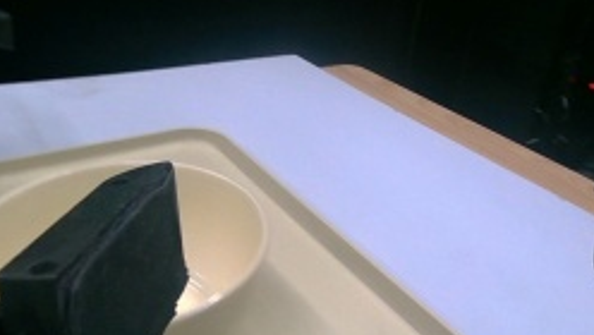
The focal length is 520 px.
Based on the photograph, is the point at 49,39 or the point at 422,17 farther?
the point at 422,17

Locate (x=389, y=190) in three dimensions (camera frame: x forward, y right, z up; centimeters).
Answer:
(39.9, 7.2, -1.7)

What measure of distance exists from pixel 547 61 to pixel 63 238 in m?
1.621

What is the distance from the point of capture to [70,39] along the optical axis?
0.807 meters

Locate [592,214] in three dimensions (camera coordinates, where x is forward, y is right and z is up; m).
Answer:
(0.410, 0.245, -0.039)

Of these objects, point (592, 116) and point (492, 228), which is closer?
point (492, 228)

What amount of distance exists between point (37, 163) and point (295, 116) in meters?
0.227

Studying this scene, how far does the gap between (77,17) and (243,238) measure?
26.27 inches

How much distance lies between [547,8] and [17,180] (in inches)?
56.65

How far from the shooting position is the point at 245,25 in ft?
3.253

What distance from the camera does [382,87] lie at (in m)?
0.657

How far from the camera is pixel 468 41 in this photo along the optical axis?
58.97 inches

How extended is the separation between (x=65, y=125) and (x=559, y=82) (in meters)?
1.703

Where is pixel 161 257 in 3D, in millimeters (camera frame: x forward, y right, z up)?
(87, -21, -14)

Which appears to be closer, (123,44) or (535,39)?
(123,44)

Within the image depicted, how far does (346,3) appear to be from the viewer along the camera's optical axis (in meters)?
1.150

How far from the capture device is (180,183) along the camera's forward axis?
0.279 m

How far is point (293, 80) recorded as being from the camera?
60.3cm

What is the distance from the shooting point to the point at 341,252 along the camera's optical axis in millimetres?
314

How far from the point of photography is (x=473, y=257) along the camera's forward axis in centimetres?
33.0

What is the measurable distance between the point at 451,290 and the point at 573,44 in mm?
1721

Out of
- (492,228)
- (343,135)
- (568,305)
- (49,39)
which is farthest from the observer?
(49,39)

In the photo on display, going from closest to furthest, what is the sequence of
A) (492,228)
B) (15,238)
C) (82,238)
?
(82,238), (15,238), (492,228)
